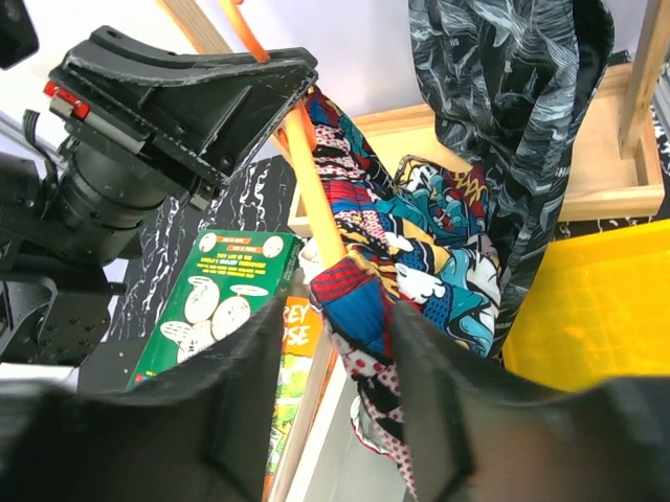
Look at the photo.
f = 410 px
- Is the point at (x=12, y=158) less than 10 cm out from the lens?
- no
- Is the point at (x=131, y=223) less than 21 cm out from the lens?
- no
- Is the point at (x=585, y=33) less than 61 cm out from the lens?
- yes
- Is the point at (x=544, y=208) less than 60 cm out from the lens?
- yes
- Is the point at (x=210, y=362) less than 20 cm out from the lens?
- yes
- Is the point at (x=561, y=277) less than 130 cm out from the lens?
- yes
